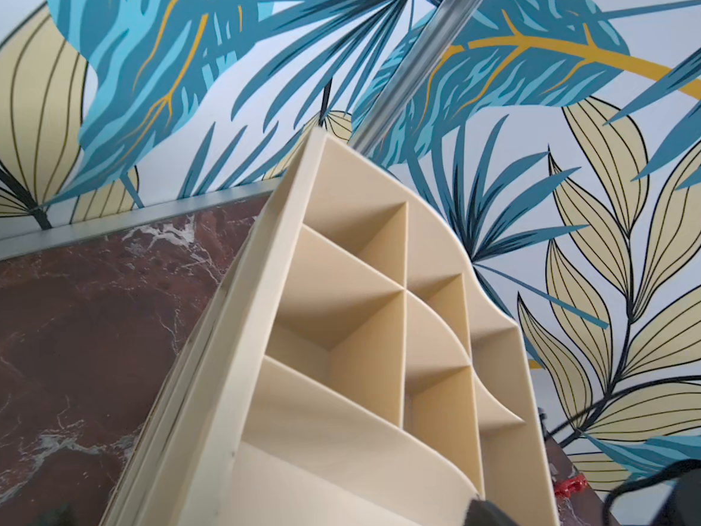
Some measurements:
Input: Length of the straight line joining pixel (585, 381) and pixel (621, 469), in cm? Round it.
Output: 14 cm
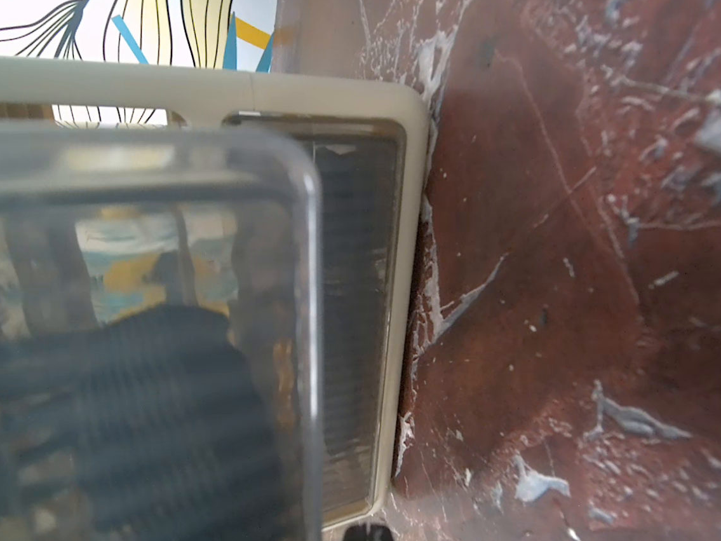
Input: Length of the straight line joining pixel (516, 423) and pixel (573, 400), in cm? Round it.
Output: 3 cm
